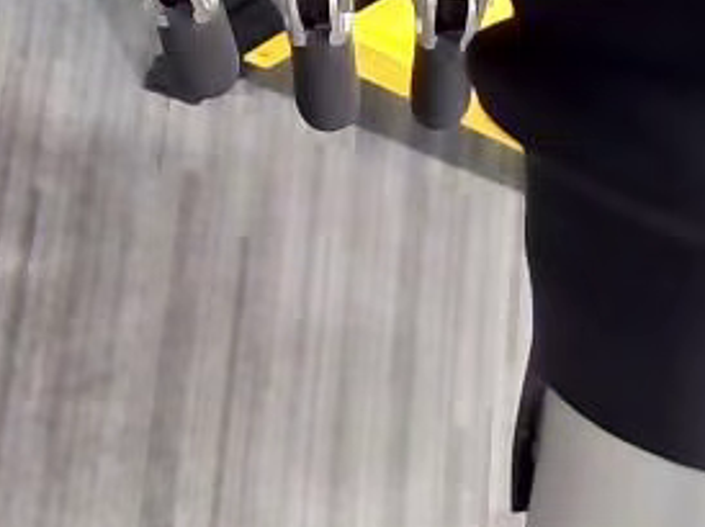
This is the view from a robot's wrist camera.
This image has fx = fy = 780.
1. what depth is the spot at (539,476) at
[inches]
around 3.7in
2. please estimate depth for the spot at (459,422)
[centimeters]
around 90.8cm
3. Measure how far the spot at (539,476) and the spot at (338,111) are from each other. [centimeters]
around 11.9cm
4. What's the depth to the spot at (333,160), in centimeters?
around 83.2cm
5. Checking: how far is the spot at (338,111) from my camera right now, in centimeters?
around 19.2cm
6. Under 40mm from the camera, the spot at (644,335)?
no
